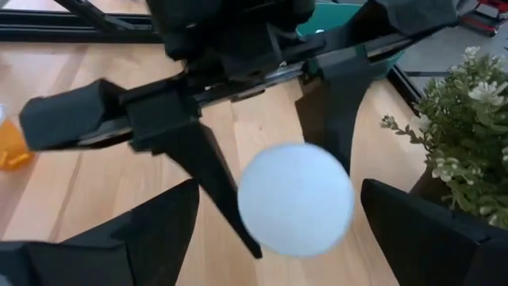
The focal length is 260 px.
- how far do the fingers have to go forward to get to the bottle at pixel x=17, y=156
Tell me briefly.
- 164 mm or so.
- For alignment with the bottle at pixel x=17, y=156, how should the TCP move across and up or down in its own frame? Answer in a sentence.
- It's 275 mm left and 55 mm down.
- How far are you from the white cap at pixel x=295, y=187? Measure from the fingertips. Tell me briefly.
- approx 10 mm
